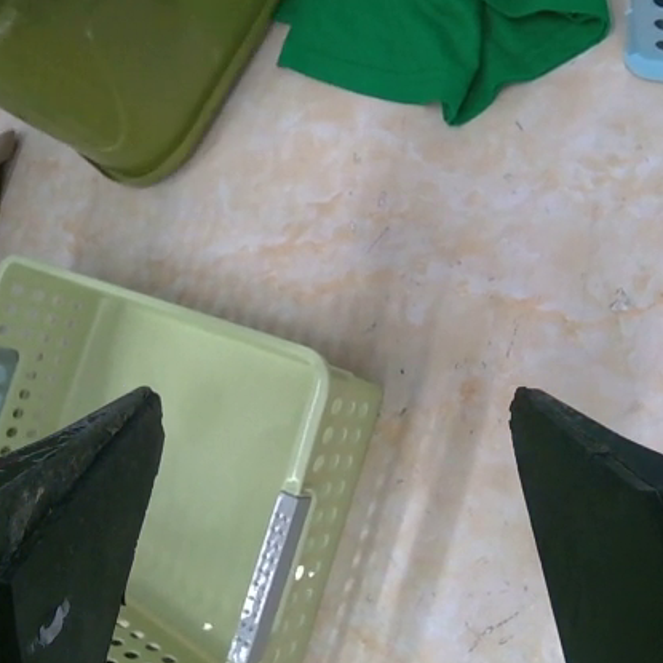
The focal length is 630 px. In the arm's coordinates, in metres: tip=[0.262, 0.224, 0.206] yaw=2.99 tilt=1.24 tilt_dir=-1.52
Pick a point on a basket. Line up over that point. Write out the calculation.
Basket: at (269, 428)
Where the gripper would land: (539, 461)
Error right in the picture: about -0.166 m
Error up in the picture: about 0.026 m
Picture right, in the arm's axes = (cos(yaw), sin(yaw)) = (cos(2.99), sin(2.99)) = (-0.989, 0.151)
Picture up, in the arm's axes = (-sin(yaw), cos(yaw)) = (-0.151, -0.989)
Move = error right * picture right + error up * picture up = -0.166 * (-0.989, 0.151) + 0.026 * (-0.151, -0.989) = (0.160, -0.051) m
Target = tip + move = (0.262, 0.224) + (0.160, -0.051) = (0.422, 0.173) m
Distance to move = sqrt(0.160^2 + (-0.051)^2) = 0.168 m
Lined up before the move (within 0.02 m)? 0.168 >= 0.02, so no
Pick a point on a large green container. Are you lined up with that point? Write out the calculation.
Large green container: at (120, 61)
Where the gripper would land: (539, 461)
Error right in the picture: about -0.234 m
Error up in the picture: about 0.266 m
Picture right, in the arm's axes = (cos(yaw), sin(yaw)) = (cos(2.99), sin(2.99)) = (-0.989, 0.151)
Picture up, in the arm's axes = (-sin(yaw), cos(yaw)) = (-0.151, -0.989)
Move = error right * picture right + error up * picture up = -0.234 * (-0.989, 0.151) + 0.266 * (-0.151, -0.989) = (0.191, -0.298) m
Target = tip + move = (0.262, 0.224) + (0.191, -0.298) = (0.453, -0.074) m
Distance to move = sqrt(0.191^2 + (-0.298)^2) = 0.354 m
Lined up (within 0.02 m)? 0.354 >= 0.02, so no
